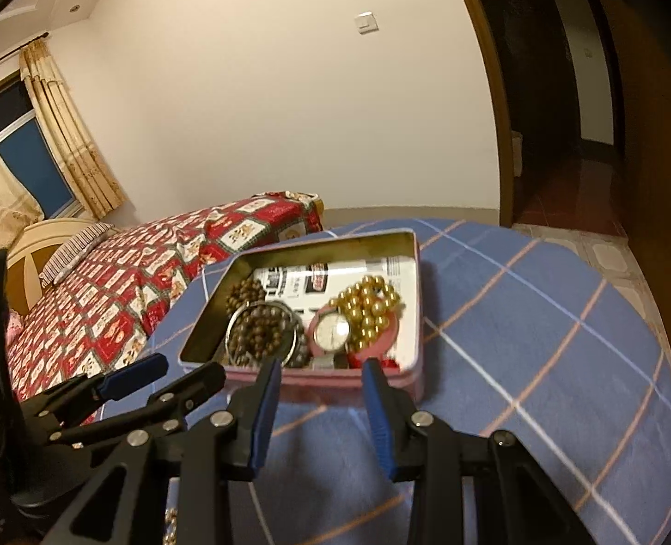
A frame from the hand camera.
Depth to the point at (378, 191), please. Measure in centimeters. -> 141.2 centimeters
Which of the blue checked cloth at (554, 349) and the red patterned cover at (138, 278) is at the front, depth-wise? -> The blue checked cloth
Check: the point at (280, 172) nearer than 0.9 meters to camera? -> No
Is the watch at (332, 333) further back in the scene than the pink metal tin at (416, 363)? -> Yes
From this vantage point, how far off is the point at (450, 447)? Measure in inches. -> 2.5 inches
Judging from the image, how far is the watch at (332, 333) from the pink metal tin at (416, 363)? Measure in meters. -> 0.080 meters
